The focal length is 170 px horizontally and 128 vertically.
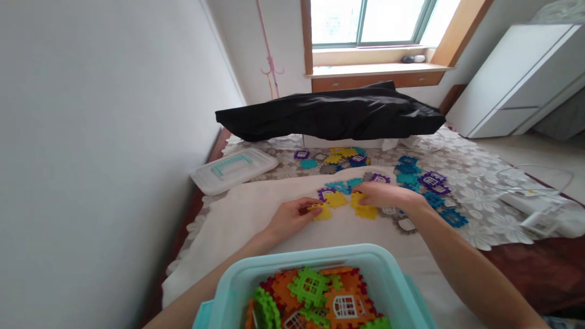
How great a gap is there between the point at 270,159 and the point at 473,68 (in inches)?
99.01

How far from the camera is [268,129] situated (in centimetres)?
59.0

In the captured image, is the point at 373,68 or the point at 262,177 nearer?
the point at 262,177

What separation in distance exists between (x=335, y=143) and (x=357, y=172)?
19.7 centimetres

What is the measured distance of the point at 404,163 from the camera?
0.54 m

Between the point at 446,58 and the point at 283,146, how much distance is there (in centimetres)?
235.3

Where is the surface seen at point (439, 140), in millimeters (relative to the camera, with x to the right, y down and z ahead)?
(597, -131, 635)

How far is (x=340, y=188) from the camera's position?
1.573 feet

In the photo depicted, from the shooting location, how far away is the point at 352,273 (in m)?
0.31

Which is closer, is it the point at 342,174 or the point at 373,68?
the point at 342,174

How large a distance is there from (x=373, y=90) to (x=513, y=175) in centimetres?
58.7

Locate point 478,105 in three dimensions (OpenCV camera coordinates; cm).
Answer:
(200.6, -85.8, 163.3)

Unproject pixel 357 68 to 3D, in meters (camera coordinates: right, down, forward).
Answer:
(0.674, -1.313, 1.717)

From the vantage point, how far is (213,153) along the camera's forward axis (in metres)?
0.71

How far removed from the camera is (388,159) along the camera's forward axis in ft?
1.87

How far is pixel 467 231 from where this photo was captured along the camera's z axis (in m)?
0.35

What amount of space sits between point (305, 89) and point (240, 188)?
5.227ft

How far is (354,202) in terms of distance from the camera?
16.39 inches

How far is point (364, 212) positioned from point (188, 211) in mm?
457

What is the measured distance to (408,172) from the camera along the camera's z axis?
1.667 feet
